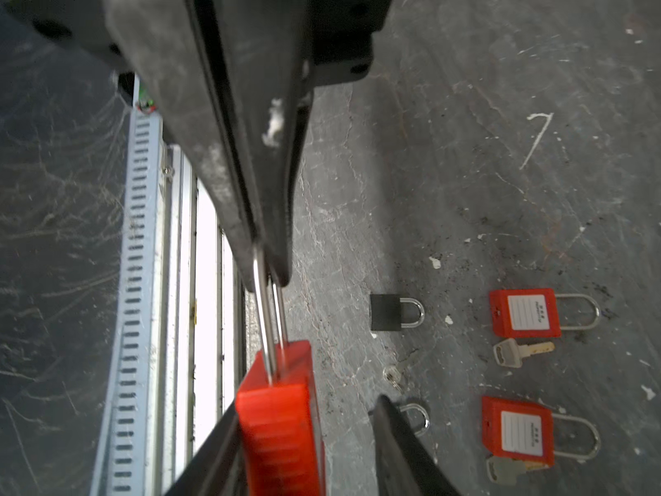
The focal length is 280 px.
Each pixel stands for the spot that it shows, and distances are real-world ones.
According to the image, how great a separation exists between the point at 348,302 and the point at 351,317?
0.046 ft

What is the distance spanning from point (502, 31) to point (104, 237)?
0.500 m

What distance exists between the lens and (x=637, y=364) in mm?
262

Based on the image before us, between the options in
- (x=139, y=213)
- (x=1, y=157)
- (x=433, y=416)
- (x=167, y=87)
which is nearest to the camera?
(x=167, y=87)

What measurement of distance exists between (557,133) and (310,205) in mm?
265

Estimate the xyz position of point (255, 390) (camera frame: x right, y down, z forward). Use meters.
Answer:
(-0.021, 0.038, 0.077)

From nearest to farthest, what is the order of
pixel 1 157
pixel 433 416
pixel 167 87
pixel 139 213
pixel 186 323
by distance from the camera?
pixel 167 87
pixel 433 416
pixel 186 323
pixel 139 213
pixel 1 157

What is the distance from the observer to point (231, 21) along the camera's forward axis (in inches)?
2.57

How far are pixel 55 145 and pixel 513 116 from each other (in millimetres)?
532

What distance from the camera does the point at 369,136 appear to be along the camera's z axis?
0.311 meters

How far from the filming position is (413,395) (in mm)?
261

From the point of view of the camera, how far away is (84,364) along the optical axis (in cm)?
27.2

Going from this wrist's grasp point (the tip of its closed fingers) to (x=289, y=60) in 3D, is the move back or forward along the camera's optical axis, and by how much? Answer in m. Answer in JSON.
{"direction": "back", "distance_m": 0.024}

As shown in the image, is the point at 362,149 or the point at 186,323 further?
the point at 362,149

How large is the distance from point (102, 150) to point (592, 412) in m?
0.557

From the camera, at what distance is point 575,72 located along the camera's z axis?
0.317m

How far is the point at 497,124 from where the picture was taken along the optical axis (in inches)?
12.17

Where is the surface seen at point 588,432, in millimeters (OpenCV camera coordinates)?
(218, 146, 253)

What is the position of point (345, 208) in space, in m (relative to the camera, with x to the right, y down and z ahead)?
(0.014, -0.039, 0.297)

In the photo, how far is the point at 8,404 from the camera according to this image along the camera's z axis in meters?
0.266

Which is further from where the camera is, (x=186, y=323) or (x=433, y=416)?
(x=186, y=323)

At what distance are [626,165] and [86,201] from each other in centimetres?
57.5

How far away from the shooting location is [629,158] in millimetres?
297

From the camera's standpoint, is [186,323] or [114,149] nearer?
[186,323]

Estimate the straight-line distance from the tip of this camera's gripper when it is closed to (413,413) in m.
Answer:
0.204

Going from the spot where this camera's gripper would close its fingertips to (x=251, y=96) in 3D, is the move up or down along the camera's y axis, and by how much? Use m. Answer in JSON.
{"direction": "up", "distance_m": 0.087}

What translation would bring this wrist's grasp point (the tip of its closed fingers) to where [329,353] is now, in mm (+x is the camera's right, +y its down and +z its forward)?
(5, 45, 176)
